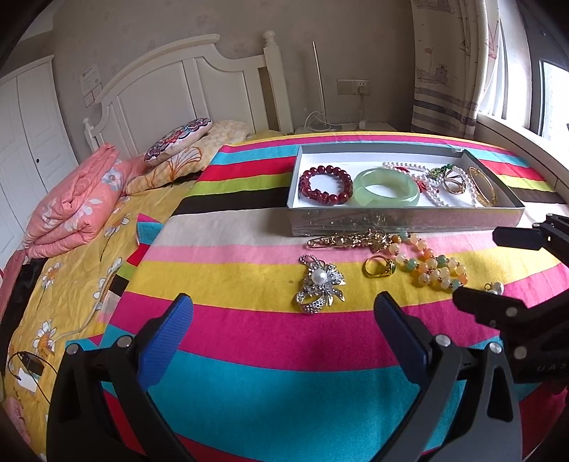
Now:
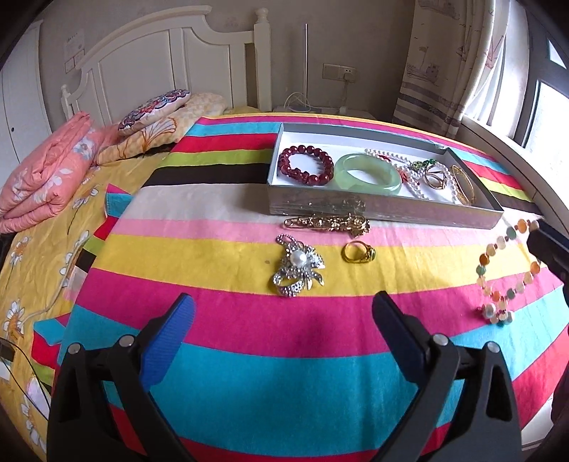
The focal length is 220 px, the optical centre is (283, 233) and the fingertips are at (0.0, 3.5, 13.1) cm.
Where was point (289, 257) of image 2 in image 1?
[311, 276]
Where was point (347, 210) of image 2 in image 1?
[367, 226]
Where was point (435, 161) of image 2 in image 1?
[452, 166]
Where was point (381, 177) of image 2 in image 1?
[399, 189]
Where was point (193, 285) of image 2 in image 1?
[221, 306]
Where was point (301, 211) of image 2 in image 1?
[322, 231]
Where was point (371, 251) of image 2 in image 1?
[390, 265]
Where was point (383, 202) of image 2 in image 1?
[401, 214]
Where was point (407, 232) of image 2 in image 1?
[428, 242]
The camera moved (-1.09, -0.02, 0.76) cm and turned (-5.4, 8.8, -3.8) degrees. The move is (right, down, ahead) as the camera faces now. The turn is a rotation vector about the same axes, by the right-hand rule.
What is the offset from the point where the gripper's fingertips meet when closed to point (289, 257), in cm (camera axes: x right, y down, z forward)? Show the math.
Same point in image 1: (311, 276)
Lens distortion: small
With the camera's turn undone = (311, 276) rotated by (5.4, -8.8, 3.8) degrees = (275, 255)
Shift in x = 275 - 289 = -14 px
Pixels from centre = 275 - 283 = -8 px
Depth = (focal length · move right - pixels from centre · move ahead) / shift = (220 · (-1.09) - (-8) · 0.76) / (-14) = (-239.8 - (-6.08)) / (-14) = -233.72 / (-14) = 16.7 cm
Right of the camera = (x - centre x) · depth / focal length = (289 - 283) · 16.7 / 220 = 0.5 cm
Down from the camera = (y - centre y) · depth / focal length = (257 - 233) · 16.7 / 220 = 1.8 cm
Offset = (right, down, depth) - fingertips = (0.5, 1.8, 16.7) - (0.0, 3.5, 13.1) = (0.5, -1.7, 3.6) cm
Between the fingers? no
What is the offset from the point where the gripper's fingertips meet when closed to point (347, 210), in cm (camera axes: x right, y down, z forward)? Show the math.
Same point in image 1: (367, 226)
Lens distortion: too large to triangulate
Estimated depth ≈ 18.8 cm
Right of the camera = (x - centre x) · depth / focal length = (347 - 283) · 18.8 / 220 = 5.5 cm
Down from the camera = (y - centre y) · depth / focal length = (210 - 233) · 18.8 / 220 = -2.0 cm
Offset = (right, down, depth) - fingertips = (5.5, -2.0, 18.8) - (0.0, 3.5, 13.1) = (5.5, -5.5, 5.7) cm
Between the fingers? no
